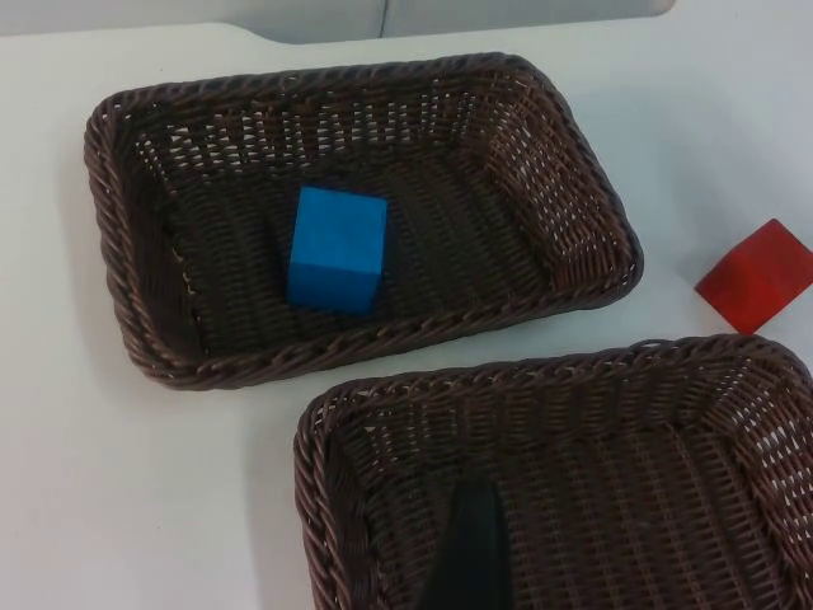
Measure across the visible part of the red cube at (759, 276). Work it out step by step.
True span ~ 4.8 cm
Endpoints: (732, 249), (787, 304)
Apparent span = sqrt((787 - 732)**2 + (304 - 249)**2) = 78 px
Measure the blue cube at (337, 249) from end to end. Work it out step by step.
True span ~ 6.7 cm
Endpoints: (329, 309), (346, 194)
Apparent span = sqrt((346 - 329)**2 + (309 - 194)**2) = 116 px
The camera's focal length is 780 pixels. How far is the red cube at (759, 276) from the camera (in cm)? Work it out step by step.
Distance from the camera = focal length * true span / apparent span = 780 * 4.8 / 78 = 48.0 cm
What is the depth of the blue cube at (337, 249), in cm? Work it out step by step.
Distance from the camera = focal length * true span / apparent span = 780 * 6.7 / 116 = 45.1 cm
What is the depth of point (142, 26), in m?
0.57
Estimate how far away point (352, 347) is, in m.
0.39
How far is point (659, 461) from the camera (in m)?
0.46
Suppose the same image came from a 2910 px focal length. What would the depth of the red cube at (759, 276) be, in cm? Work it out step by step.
Distance from the camera = focal length * true span / apparent span = 2910 * 4.8 / 78 = 179.1 cm
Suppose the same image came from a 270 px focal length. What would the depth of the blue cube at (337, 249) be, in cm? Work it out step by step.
Distance from the camera = focal length * true span / apparent span = 270 * 6.7 / 116 = 15.6 cm
